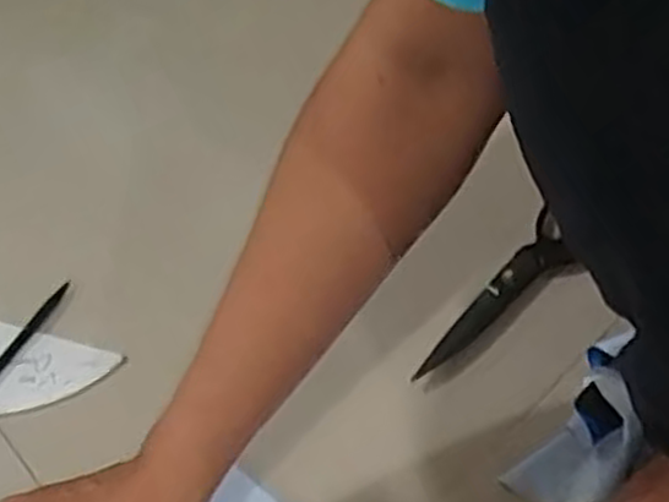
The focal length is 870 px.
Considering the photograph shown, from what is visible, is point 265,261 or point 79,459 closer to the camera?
point 265,261

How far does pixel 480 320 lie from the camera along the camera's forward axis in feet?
1.992

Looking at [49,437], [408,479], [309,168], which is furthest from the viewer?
[49,437]

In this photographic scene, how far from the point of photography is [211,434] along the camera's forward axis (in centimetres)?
44.8

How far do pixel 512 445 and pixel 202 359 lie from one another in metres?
0.216

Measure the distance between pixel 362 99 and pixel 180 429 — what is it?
0.626 feet

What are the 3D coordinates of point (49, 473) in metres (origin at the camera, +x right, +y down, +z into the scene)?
(-0.195, 0.151, 0.610)

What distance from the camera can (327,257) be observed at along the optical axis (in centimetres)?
43.5

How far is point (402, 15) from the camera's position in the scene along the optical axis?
15.86 inches

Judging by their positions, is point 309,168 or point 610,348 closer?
point 309,168

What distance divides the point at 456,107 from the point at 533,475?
24.0 cm

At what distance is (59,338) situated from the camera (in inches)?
24.23

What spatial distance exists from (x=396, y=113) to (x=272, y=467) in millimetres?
244

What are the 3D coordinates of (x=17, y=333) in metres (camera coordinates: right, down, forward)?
(-0.223, 0.058, 0.616)

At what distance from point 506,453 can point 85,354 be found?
28.7 cm

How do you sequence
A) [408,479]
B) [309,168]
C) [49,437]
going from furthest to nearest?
1. [49,437]
2. [408,479]
3. [309,168]

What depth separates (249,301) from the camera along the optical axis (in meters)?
0.435

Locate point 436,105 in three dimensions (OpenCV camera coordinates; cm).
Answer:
(5.0, -7.1, 42.1)

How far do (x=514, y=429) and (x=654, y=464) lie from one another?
8.5 centimetres

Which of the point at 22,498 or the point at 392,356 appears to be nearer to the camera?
the point at 22,498

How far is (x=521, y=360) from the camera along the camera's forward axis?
59.2 centimetres

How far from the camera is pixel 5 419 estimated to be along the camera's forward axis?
582mm

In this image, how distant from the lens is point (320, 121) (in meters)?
0.420
